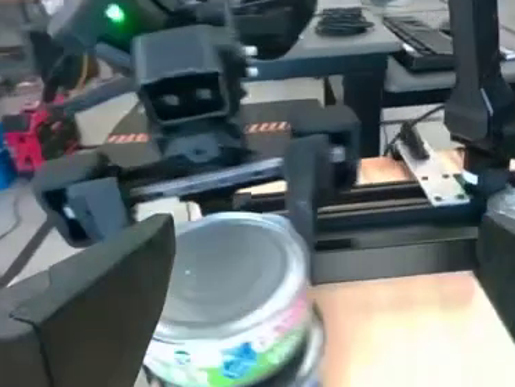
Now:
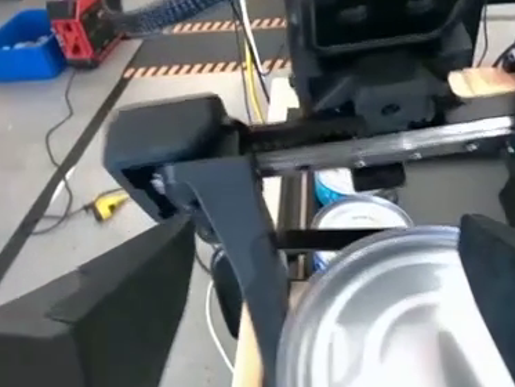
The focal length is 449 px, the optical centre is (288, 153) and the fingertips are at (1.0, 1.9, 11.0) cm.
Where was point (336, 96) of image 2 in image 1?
[173, 148]
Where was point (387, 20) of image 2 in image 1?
[192, 104]
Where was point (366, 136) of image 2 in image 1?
[196, 173]
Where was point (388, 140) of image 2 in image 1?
[208, 174]
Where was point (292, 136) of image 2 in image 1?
[151, 175]
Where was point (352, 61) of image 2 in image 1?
[179, 127]
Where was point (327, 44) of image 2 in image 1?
[165, 119]
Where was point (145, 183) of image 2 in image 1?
[59, 208]
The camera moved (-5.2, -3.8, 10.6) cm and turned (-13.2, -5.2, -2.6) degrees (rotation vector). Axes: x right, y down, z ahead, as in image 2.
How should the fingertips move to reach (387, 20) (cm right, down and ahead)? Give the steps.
Match in image 1: (192, 104)
Lens distortion: small
With the camera's turn undone = (192, 104) rotated by (13.2, 5.2, 2.6) degrees = (235, -7)
Parallax in x = 235 − 387 = -152 px
Pixels from centre = 235 − 288 = -53 px
Depth = (focal length × move right − pixels from centre × move ahead) / parallax = (449 × (-5.2) − (-53) × 10.6) / (-152) = (-2334.8 − (-561.8)) / (-152) = -1773 / (-152) = 11.7 cm
Right of the camera = (x − centre x) × depth / focal length = (387 − 288) × 11.7 / 449 = 2.6 cm
Down from the camera = (y − centre y) × depth / focal length = (20 − 153) × 11.7 / 449 = -3.5 cm
From the fingertips = (right, down, depth) − fingertips = (2.6, -3.5, 11.7) − (1.0, 1.9, 11.0) = (1.6, -5.4, 0.7) cm
Between the fingers? no
